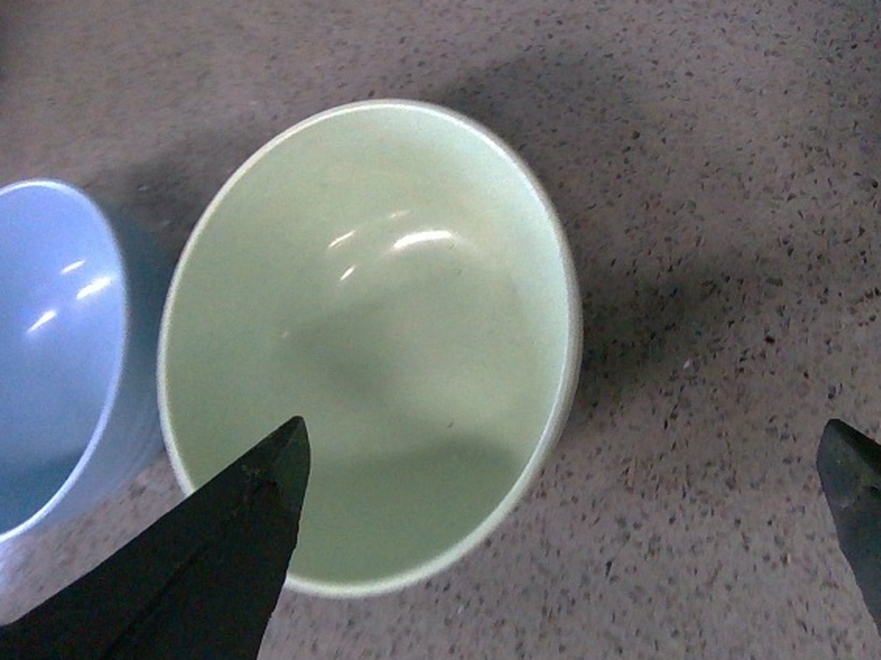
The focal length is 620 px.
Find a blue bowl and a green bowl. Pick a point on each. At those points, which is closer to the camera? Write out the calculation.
Blue bowl: pixel (84, 279), depth ~ 27.8 cm
Green bowl: pixel (375, 287), depth ~ 22.7 cm
Comparison: 22.7 < 27.8
Closer to the camera: green bowl
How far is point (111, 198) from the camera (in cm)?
30.7
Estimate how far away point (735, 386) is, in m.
0.182
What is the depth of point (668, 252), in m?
0.197
